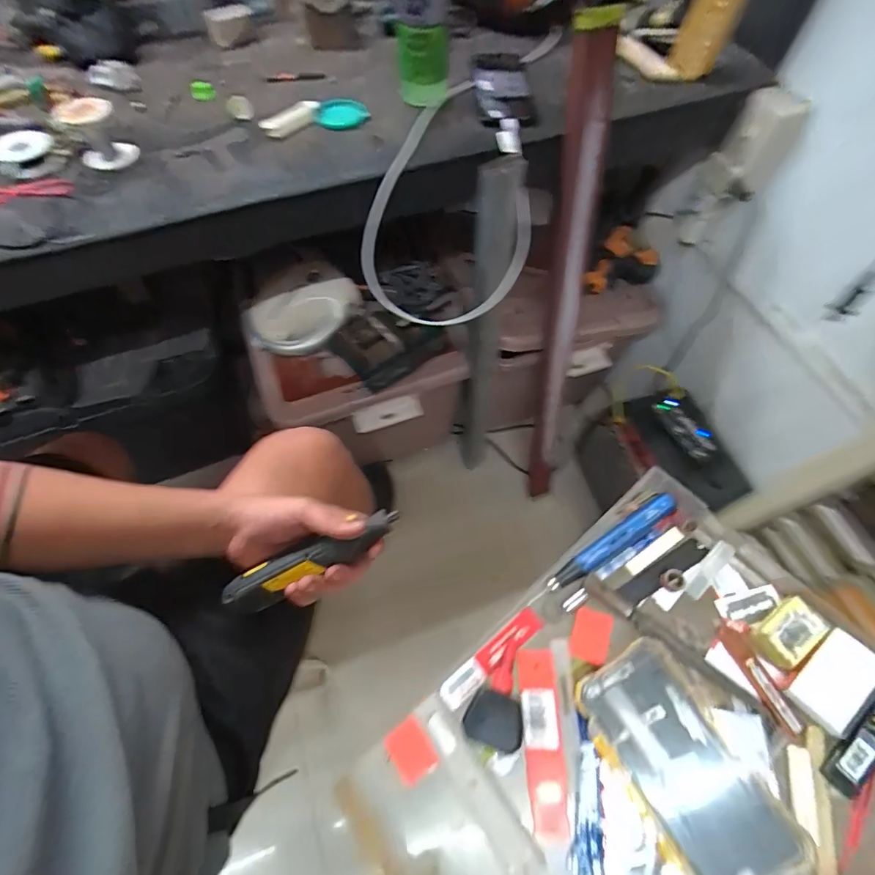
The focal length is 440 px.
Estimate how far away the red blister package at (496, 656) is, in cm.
32.6
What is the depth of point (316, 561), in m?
0.430
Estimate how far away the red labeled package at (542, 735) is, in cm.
29.8
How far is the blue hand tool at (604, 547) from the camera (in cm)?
34.9
